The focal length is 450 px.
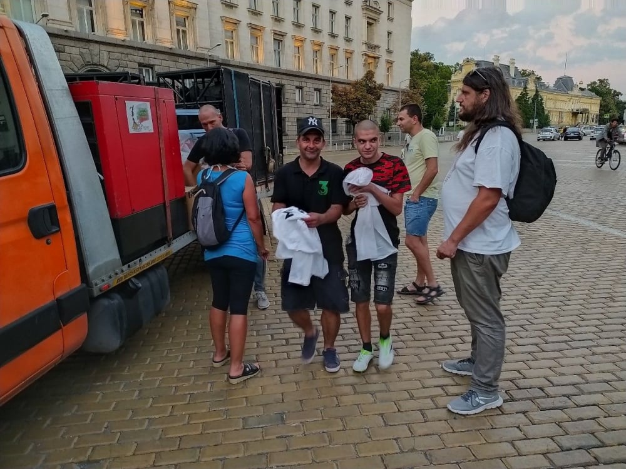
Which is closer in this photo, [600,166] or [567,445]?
[567,445]

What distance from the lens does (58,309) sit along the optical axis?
2703mm

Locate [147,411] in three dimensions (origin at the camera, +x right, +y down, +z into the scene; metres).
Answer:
(-1.13, 1.21, 3.07)

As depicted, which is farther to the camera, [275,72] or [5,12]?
[275,72]

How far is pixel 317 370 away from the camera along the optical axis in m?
3.54

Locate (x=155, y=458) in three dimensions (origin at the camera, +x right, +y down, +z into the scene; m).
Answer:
(-0.91, 1.30, 2.62)

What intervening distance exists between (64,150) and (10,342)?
1.19 metres

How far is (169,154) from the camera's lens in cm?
401

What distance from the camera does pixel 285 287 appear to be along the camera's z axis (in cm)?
336

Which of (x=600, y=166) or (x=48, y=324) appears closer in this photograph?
(x=48, y=324)

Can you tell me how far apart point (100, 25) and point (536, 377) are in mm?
29347

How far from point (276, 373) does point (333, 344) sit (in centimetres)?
51

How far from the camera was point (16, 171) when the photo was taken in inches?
96.3

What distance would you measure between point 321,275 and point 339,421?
3.19 ft

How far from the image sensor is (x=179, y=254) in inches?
283

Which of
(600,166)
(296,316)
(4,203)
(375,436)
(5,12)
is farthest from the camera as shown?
(5,12)

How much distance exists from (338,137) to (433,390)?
1744 inches

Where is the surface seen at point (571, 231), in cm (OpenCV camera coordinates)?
(452, -5, 791)

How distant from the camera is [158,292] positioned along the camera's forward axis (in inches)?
151

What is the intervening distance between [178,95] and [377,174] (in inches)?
231

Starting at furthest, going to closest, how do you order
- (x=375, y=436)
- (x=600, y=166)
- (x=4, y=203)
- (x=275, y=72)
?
1. (x=275, y=72)
2. (x=600, y=166)
3. (x=375, y=436)
4. (x=4, y=203)

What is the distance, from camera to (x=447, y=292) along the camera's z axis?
5.23 m

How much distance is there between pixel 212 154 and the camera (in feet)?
10.3
